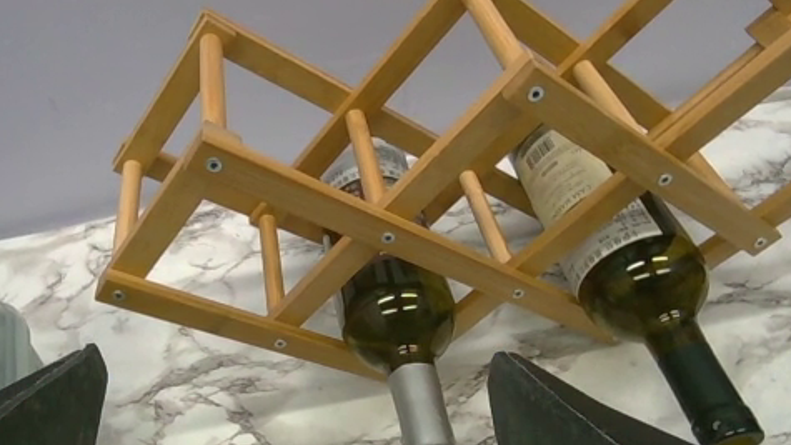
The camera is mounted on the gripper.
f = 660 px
Which sideways error, left or right from the camera's view, does the bottle @ 636,275 have when the gripper is the reference? right
If the arm jogs its gripper a bit to the right in the camera image, does that move it away from or toward the bottle @ 636,275? toward
Trimming one side off the image so that the part of the wine rack @ 558,80 is cut out, which side goes, the left or right? right
